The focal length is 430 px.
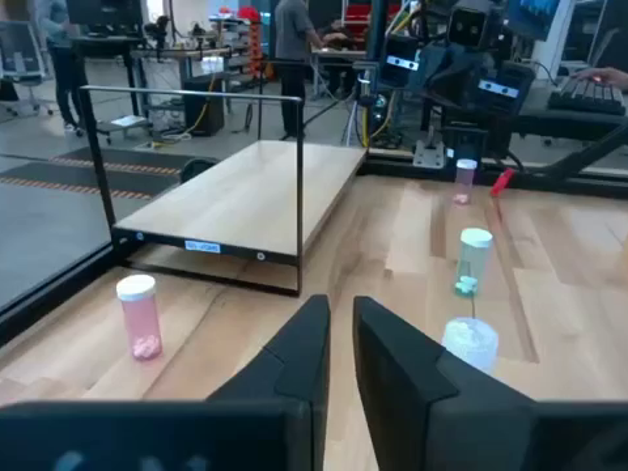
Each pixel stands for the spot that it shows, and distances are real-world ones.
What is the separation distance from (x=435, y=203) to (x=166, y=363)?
419 millimetres

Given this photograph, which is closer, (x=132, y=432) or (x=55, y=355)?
(x=132, y=432)

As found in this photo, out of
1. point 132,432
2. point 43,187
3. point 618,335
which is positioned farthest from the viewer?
point 43,187

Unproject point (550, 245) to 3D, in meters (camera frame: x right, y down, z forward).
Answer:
(0.281, 0.012, 0.509)

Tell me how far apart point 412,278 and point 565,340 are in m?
0.147

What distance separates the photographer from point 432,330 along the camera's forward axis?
0.377 metres

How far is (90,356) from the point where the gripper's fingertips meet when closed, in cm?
30.0

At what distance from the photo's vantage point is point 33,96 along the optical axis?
3712mm

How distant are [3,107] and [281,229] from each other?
4.408 meters

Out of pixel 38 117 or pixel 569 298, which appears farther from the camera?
pixel 38 117

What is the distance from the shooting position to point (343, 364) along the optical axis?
0.338 meters

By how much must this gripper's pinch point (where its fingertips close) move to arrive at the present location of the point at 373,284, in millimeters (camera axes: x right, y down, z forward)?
(53, 30, 325)

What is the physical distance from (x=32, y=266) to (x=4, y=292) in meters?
0.176

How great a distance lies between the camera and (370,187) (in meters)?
0.638

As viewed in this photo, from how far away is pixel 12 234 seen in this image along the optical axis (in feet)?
6.281

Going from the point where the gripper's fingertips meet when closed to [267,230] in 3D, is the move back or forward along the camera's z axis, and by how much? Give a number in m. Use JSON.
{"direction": "forward", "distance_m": 0.307}

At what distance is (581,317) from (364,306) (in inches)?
15.35

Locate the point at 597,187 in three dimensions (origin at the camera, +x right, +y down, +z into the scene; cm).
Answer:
(43.0, -7.3, 65.0)

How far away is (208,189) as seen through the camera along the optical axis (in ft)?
1.638

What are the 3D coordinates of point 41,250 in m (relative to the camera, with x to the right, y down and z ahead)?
(-1.192, 0.065, 1.807)

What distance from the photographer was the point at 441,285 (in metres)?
0.437

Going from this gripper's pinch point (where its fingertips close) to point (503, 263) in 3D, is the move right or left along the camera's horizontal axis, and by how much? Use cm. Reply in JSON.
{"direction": "right", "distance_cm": 20.1}

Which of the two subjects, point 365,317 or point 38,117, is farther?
point 38,117

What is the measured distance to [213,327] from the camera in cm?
35.8

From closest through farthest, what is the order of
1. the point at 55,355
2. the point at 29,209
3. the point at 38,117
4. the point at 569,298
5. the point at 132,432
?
1. the point at 132,432
2. the point at 55,355
3. the point at 569,298
4. the point at 29,209
5. the point at 38,117

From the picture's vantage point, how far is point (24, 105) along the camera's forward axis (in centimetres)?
375.2

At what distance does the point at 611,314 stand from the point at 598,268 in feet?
0.271
